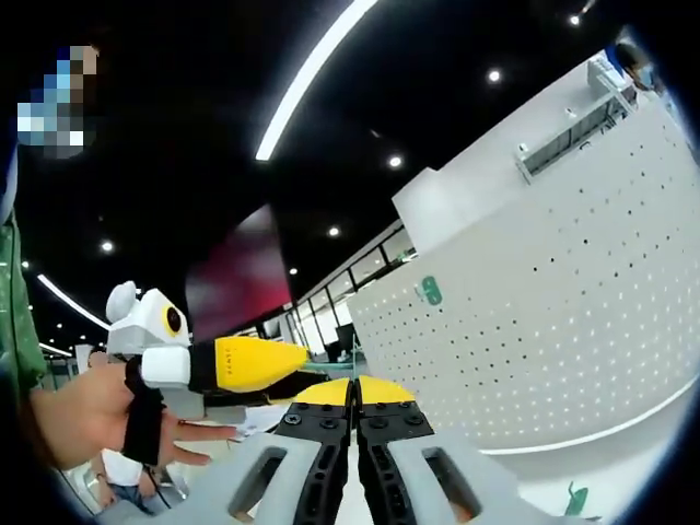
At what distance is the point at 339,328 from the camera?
3.052 meters

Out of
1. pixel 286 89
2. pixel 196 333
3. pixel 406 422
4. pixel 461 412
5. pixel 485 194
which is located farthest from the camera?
pixel 485 194

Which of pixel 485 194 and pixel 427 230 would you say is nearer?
pixel 485 194

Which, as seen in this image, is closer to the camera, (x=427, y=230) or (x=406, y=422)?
(x=406, y=422)

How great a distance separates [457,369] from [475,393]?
0.167 ft

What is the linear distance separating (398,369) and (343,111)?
2416mm

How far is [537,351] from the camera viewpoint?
0.691 ft

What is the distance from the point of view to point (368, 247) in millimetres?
4559

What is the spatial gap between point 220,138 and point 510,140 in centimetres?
309.5

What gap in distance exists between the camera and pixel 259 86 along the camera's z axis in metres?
1.386

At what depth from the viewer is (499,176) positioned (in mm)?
2095

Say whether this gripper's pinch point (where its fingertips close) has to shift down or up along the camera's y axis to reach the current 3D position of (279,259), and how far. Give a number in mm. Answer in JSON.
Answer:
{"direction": "up", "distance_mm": 88}

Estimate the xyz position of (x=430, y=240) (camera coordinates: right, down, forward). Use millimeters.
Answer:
(955, -385, 2755)

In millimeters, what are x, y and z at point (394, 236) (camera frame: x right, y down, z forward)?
(725, -610, 4052)

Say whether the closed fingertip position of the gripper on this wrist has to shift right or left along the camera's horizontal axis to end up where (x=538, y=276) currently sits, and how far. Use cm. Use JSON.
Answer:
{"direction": "right", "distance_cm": 20.8}

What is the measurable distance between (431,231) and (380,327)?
255.1 centimetres

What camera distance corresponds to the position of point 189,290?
83.1cm

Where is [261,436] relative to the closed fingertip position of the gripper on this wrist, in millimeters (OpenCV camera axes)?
(-39, -6, -75)

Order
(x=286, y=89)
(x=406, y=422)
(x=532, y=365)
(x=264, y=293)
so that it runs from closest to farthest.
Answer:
(x=406, y=422) < (x=532, y=365) < (x=264, y=293) < (x=286, y=89)

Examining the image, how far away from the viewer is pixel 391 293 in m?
0.400

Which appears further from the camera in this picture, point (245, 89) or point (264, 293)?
point (245, 89)

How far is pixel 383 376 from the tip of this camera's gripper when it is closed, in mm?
355

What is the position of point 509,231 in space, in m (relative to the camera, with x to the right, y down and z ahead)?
(0.191, -0.049, 0.235)

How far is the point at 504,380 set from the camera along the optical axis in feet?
0.807

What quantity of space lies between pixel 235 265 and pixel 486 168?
2.721 m

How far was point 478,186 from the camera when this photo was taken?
2.308 meters

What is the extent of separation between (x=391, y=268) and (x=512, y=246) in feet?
13.040
